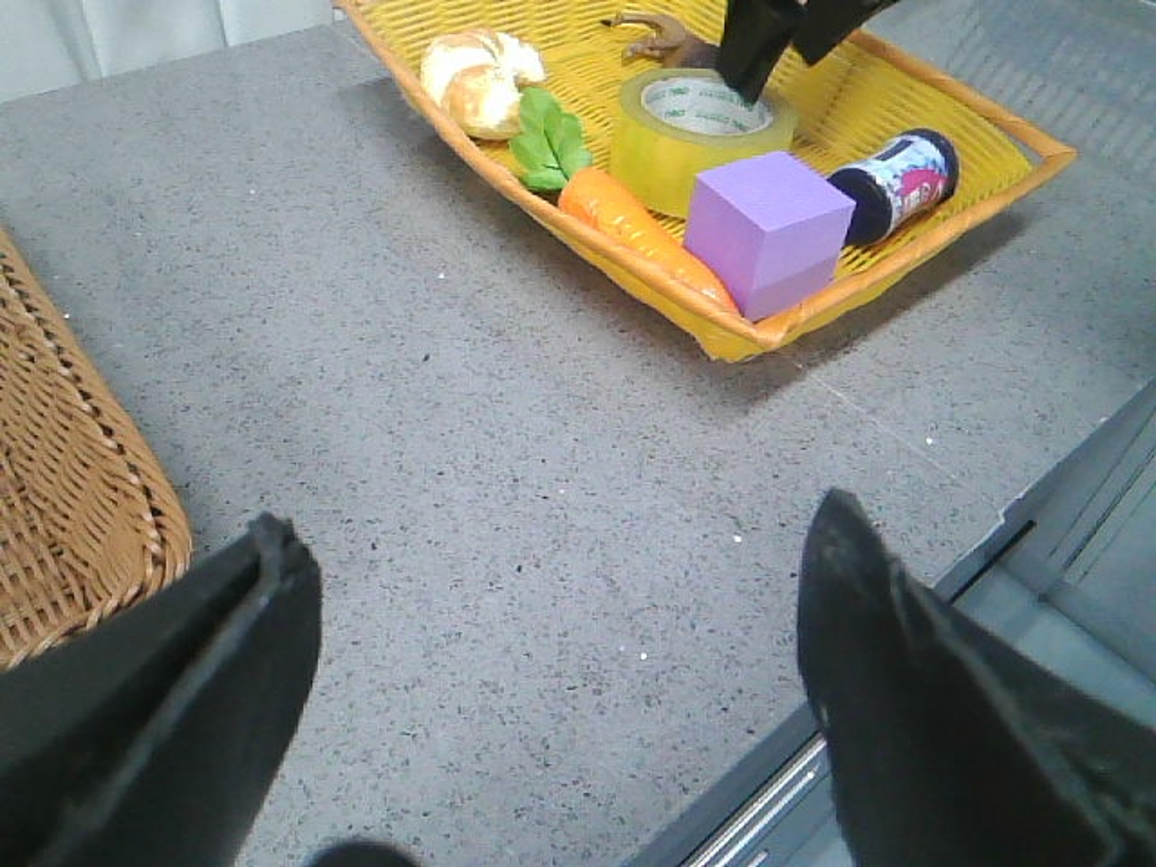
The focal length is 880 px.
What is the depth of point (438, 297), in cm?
49.1
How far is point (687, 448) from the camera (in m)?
0.420
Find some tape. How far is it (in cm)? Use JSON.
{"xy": [676, 145], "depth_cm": 50.7}
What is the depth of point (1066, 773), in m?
0.066
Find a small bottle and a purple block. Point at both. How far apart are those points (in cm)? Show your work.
Small bottle: at (893, 185), depth ≈ 50.0 cm
Purple block: at (768, 221), depth ≈ 43.3 cm
Difference across the image ≈ 9.0 cm
Depth difference = 50.0 − 43.3 = 6.7 cm
Total distance = √(difference across the image² + depth difference²) = √(9.0² + 6.7²) = 11.2 cm
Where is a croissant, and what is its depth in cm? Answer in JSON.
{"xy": [475, 71], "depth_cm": 55.1}
